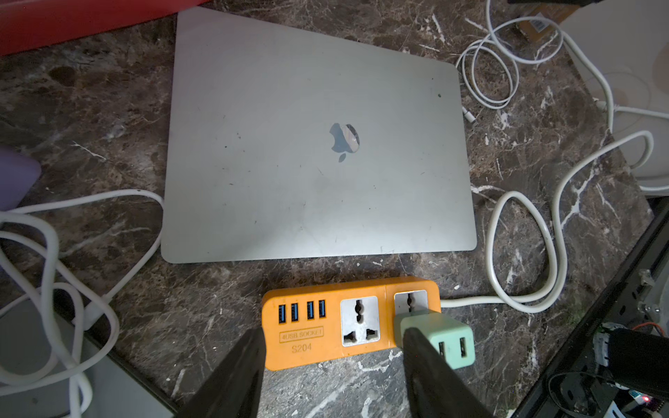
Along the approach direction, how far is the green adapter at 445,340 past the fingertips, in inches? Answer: 1.7 in
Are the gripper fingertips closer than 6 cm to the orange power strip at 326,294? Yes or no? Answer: No
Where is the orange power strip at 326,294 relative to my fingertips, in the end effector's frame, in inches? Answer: Left 0.2 in; down 2.2 in; forward 3.0 in
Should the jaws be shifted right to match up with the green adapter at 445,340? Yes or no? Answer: Yes
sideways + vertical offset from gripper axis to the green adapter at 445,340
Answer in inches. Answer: Right 3.1 in; down 2.4 in
